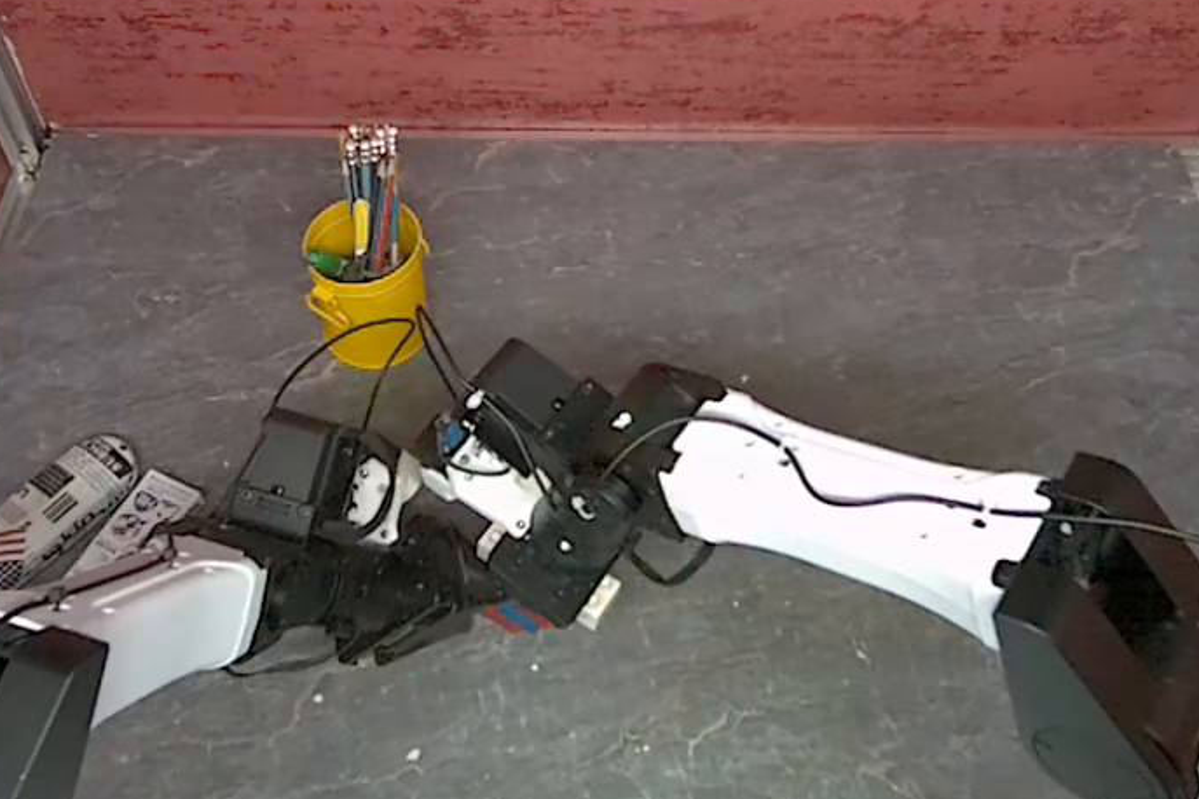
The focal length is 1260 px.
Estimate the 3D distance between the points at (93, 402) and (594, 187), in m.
0.483
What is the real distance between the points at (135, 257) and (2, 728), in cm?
72.9
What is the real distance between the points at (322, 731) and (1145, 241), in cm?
83.5
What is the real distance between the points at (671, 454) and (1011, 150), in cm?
74.6
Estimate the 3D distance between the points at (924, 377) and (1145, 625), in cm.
54.5
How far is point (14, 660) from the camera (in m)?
0.472
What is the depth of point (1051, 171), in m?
1.216
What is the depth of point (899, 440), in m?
1.035
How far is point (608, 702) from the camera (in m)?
0.888
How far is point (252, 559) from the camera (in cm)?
66.2
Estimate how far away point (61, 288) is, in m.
1.123
